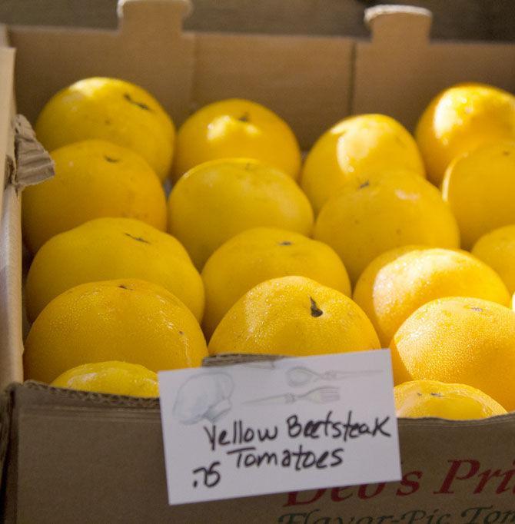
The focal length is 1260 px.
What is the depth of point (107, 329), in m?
0.555
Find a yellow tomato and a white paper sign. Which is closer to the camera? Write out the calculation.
Yellow tomato: pixel (114, 329), depth ≈ 55.6 cm
White paper sign: pixel (279, 426), depth ≈ 46.6 cm
Depths: 46.6 < 55.6
Closer: white paper sign
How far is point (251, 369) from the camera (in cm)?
46.5
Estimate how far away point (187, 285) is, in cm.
65.5
